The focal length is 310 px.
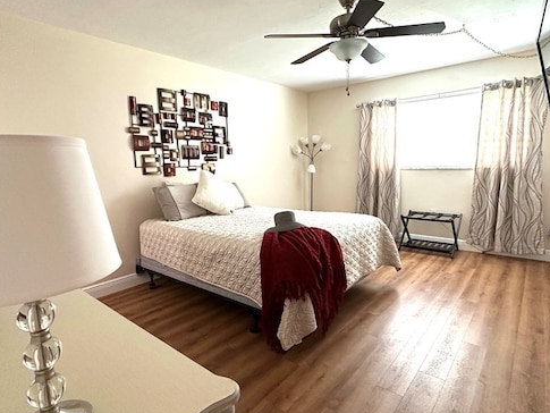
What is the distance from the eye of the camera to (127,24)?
2.59 metres

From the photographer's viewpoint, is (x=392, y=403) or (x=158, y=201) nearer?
(x=392, y=403)

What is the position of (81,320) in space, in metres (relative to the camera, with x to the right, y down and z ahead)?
(-0.63, 0.37, 1.01)

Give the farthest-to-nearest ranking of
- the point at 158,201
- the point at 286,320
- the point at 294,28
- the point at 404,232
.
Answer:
1. the point at 404,232
2. the point at 158,201
3. the point at 294,28
4. the point at 286,320

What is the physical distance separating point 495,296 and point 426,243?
1.53m

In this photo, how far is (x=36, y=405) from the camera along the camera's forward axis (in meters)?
0.57

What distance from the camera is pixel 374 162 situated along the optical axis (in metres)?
4.53

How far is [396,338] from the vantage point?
2.07m

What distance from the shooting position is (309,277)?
1.95 metres

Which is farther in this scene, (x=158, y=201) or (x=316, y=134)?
(x=316, y=134)

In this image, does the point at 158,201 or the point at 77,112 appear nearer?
the point at 77,112

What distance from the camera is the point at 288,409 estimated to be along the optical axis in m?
1.51

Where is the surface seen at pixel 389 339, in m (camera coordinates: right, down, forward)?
(0.78, 0.91, 2.06)

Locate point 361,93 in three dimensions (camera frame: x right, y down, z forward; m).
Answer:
(1.32, -1.73, 4.64)

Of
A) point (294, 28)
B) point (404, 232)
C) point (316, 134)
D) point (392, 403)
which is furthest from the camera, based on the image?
point (316, 134)

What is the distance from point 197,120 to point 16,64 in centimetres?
164

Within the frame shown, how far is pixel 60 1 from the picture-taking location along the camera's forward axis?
2.21 m

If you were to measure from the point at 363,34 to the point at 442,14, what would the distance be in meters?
0.95

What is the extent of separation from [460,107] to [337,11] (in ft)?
8.03

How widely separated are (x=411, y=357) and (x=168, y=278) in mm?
2482

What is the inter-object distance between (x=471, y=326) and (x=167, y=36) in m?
3.49

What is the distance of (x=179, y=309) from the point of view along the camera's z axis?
104 inches

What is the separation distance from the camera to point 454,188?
13.2ft
